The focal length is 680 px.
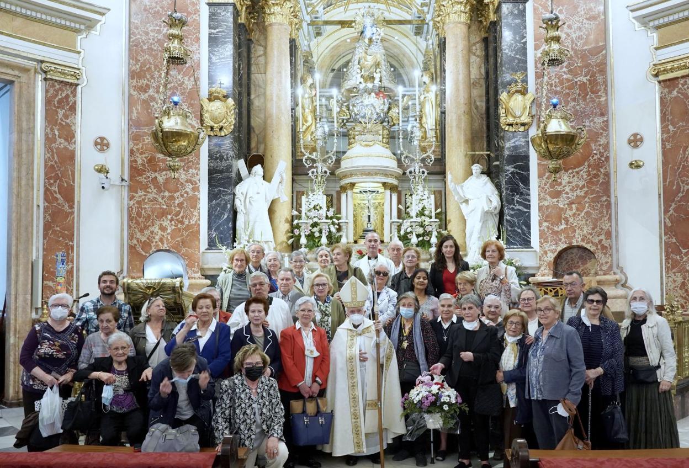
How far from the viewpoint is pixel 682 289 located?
1029cm

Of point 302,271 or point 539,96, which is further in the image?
point 539,96

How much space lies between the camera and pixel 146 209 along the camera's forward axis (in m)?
11.5

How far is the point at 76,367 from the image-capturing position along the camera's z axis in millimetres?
6188

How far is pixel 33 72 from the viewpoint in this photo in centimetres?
1000

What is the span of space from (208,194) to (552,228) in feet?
19.4

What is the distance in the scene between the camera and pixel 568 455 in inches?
184

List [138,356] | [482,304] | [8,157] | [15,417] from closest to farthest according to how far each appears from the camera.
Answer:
[138,356]
[482,304]
[15,417]
[8,157]

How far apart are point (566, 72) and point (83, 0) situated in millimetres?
7889

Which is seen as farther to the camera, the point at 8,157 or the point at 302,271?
the point at 8,157

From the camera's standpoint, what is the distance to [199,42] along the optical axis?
39.3 ft

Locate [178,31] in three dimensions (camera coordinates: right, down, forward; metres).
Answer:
(-2.50, -3.04, 10.26)

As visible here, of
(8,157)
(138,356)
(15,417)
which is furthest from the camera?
(8,157)

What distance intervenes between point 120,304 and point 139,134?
18.0 feet

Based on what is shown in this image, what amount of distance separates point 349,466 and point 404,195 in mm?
8961

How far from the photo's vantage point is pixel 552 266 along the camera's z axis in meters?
11.5

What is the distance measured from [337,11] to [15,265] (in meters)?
12.1

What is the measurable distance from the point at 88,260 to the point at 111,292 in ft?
14.5

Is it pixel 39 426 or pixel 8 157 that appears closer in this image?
pixel 39 426

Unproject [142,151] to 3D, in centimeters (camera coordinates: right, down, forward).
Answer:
(-340, -139, 1148)

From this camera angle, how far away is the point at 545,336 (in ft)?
18.1

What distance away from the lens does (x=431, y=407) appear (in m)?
6.04

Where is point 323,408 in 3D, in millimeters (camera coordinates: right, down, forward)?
(-190, 1556, 6105)
